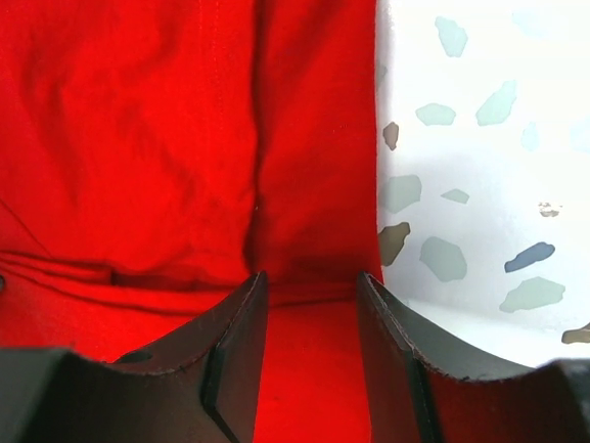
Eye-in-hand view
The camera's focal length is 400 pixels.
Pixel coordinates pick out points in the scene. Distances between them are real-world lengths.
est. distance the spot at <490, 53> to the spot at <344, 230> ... 0.07 m.
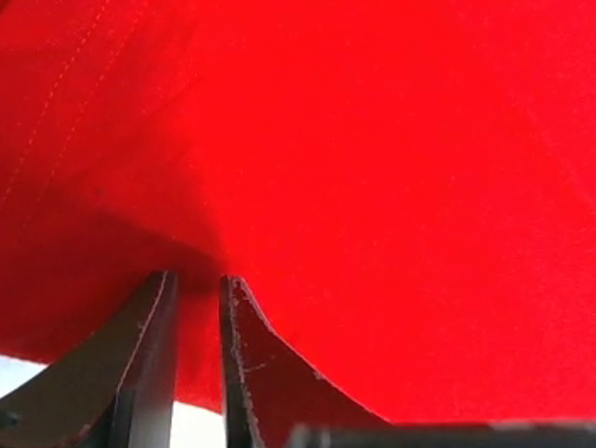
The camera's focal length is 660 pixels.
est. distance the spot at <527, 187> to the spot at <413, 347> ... 0.06 m.
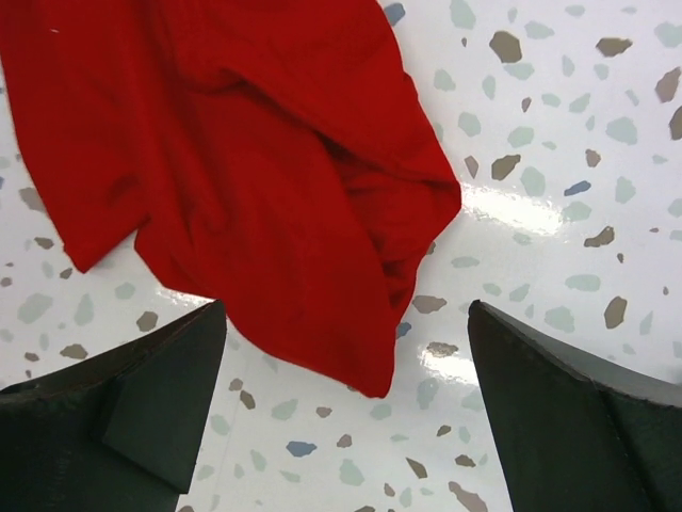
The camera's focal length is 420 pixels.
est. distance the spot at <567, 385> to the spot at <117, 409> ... 0.09 m.
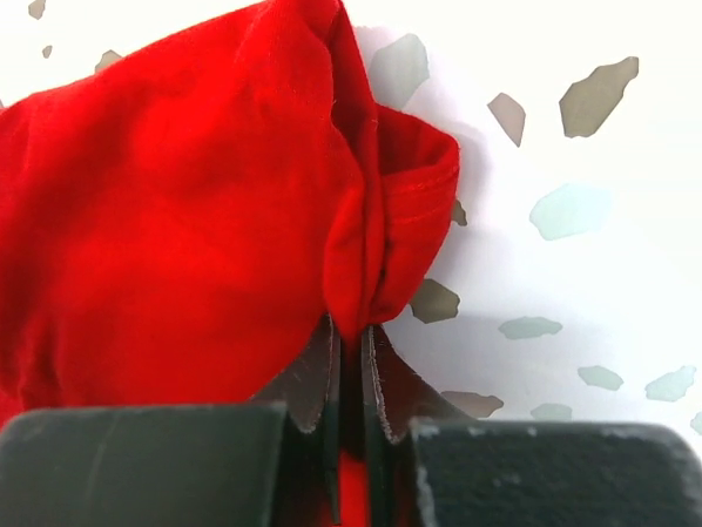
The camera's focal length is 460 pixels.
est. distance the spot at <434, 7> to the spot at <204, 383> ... 0.14 m.
